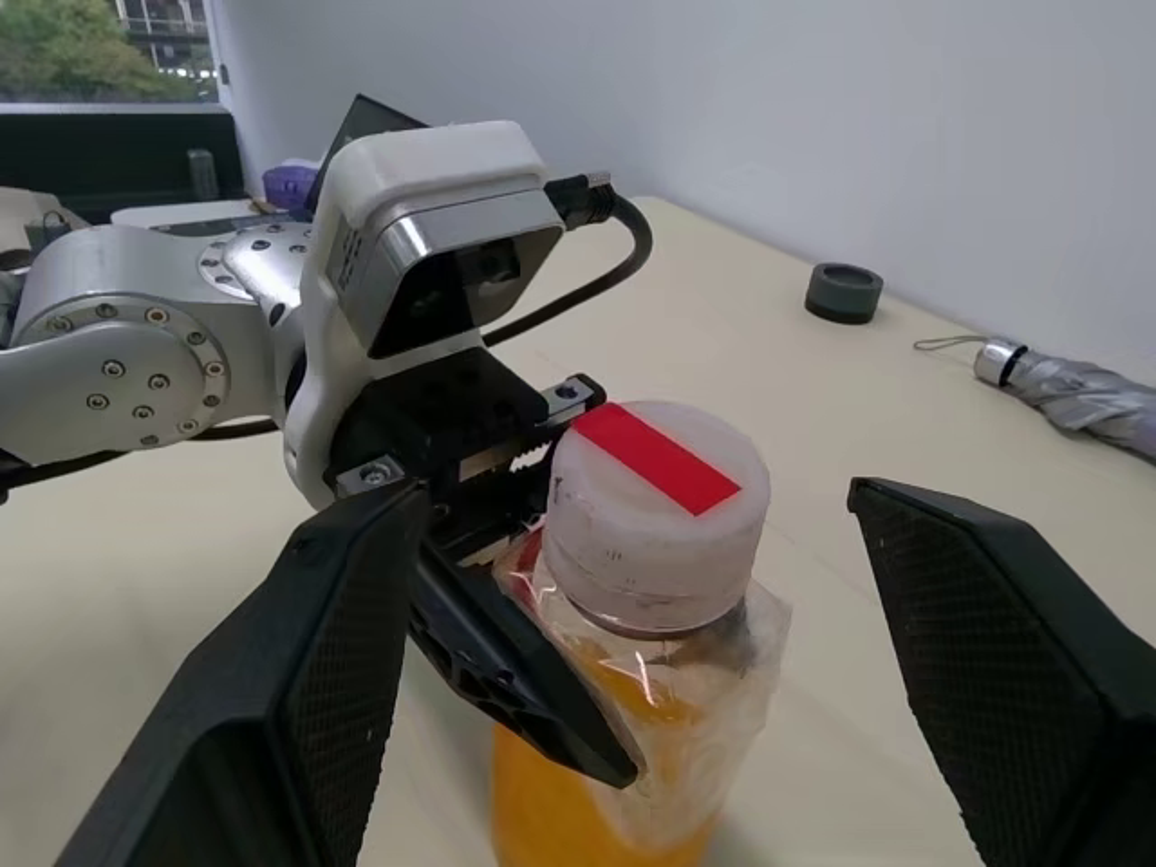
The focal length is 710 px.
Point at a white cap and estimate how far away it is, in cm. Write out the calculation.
Position in the image: (652, 568)
Opposite edges: (550, 505), (761, 530)
Size in the image = sqrt((761 - 550)^2 + (530 - 505)^2) = 212 px
Physical size ≈ 3.8 cm
Distance = focal length * physical size / size in the image = 710 * 3.8 / 212 = 12.7 cm
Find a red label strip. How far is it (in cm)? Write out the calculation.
Position in the image: (643, 450)
Opposite edges: (589, 413), (719, 502)
Size in the image = sqrt((719 - 589)^2 + (502 - 413)^2) = 158 px
Physical size ≈ 3.1 cm
Distance = focal length * physical size / size in the image = 710 * 3.1 / 158 = 13.9 cm
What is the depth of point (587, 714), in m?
0.136
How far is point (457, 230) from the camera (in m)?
0.140
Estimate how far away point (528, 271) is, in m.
0.169
